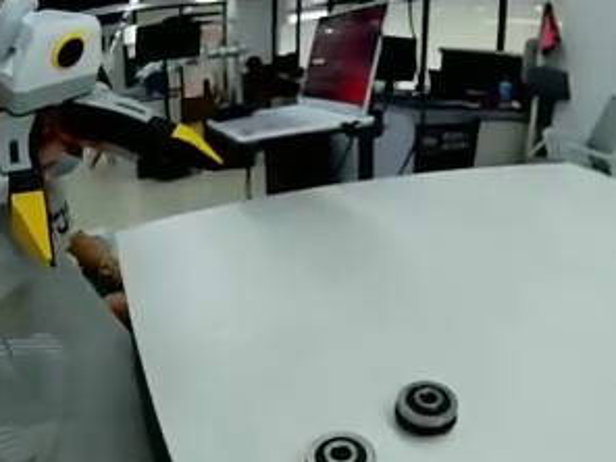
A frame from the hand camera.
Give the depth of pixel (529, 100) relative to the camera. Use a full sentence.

In camera coordinates, pixel (529, 100) has a depth of 236 cm.

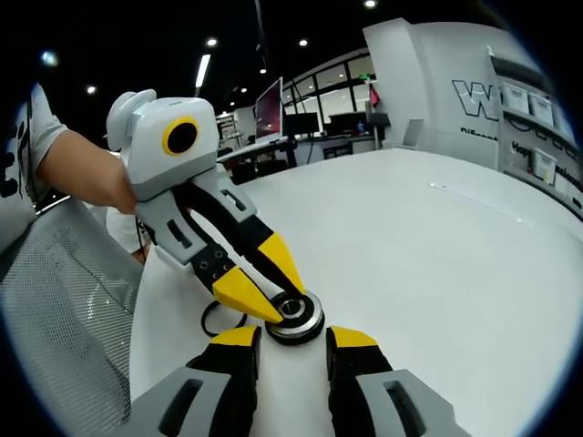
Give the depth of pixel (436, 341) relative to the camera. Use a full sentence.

In camera coordinates, pixel (436, 341) has a depth of 9 cm.

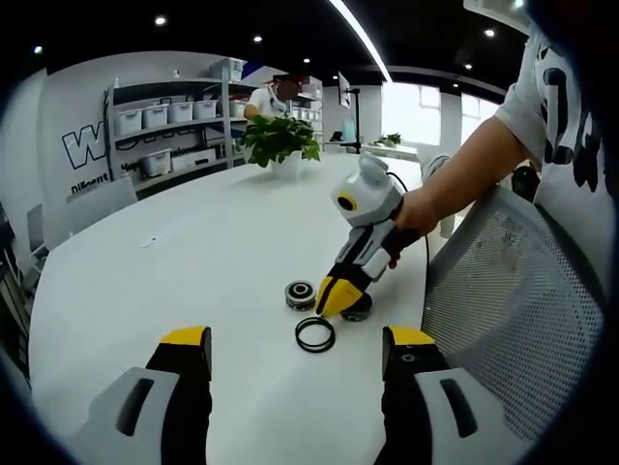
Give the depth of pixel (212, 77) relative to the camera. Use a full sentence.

In camera coordinates, pixel (212, 77) has a depth of 196 cm.

